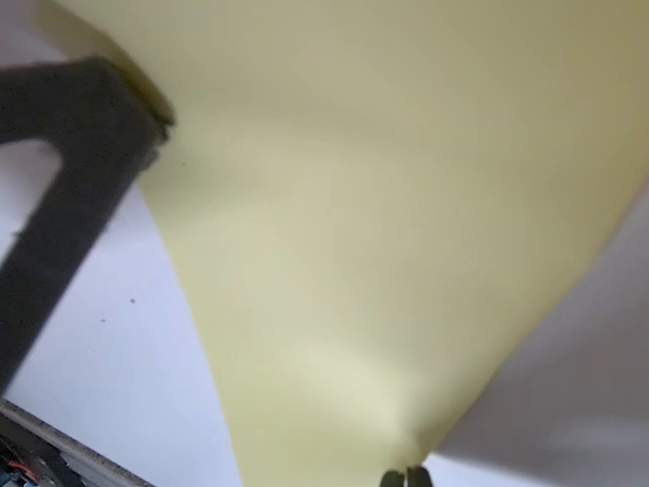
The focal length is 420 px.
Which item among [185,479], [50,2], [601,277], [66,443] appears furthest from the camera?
[66,443]

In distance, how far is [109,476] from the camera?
0.304 meters

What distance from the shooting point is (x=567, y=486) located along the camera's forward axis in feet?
0.256

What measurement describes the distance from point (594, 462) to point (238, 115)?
0.278 feet

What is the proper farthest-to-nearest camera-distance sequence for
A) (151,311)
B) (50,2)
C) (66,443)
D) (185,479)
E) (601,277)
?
(66,443)
(185,479)
(151,311)
(50,2)
(601,277)

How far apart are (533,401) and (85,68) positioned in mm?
89

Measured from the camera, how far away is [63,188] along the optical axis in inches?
2.88

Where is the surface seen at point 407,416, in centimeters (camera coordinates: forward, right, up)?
(9.3, 1.9, -3.7)

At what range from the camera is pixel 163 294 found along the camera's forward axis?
118mm

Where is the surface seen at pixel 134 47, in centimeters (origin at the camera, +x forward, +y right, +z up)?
(7.1, -2.8, 2.8)

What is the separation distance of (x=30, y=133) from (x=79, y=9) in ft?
0.067

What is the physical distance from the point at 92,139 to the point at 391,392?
0.230 ft

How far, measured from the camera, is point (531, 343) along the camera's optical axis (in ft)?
0.219

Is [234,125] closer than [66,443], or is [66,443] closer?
[234,125]

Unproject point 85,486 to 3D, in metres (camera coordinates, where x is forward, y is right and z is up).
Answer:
(0.370, -0.185, -0.181)

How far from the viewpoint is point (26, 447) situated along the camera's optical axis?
0.356m

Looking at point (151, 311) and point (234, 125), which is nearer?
point (234, 125)

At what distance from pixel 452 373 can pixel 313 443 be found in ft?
0.183

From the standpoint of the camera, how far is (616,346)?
0.059 meters

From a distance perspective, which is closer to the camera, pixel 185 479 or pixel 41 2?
pixel 41 2

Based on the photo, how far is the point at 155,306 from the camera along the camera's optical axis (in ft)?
0.408

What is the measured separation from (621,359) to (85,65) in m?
0.091

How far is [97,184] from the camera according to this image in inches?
2.89
